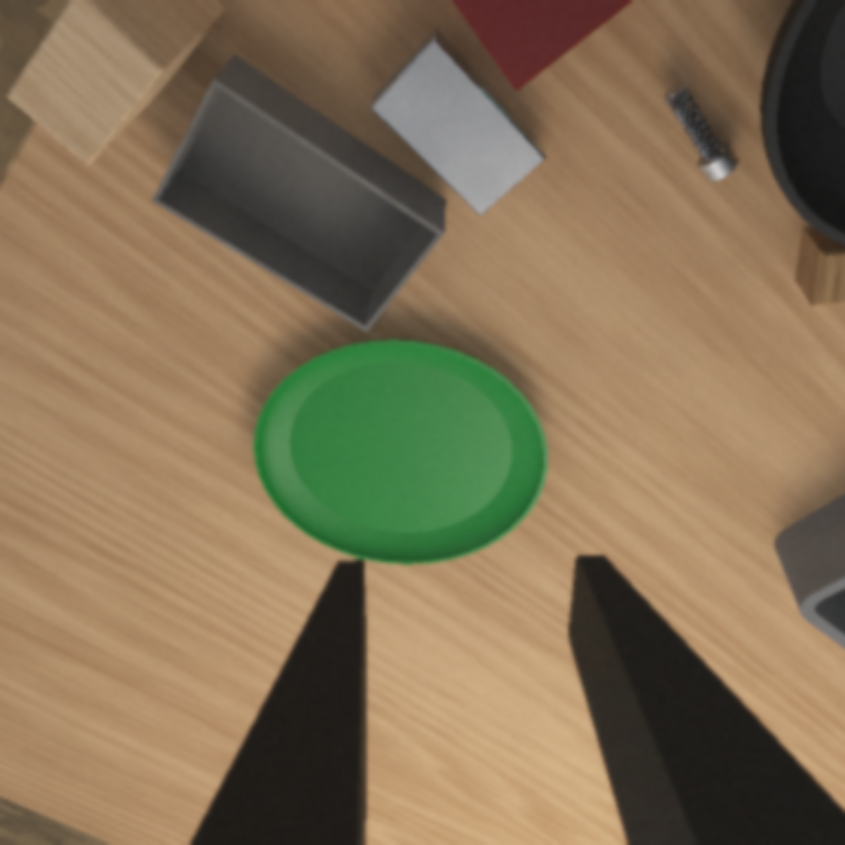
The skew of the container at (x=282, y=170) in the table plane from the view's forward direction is 57°.
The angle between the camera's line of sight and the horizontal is 52°.
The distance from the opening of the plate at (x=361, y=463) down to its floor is 8 millimeters.
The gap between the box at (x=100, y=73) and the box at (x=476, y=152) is 59 millimeters.
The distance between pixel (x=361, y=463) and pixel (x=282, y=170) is 150 millimeters.
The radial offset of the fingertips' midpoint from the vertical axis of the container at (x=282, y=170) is 75 millimeters.
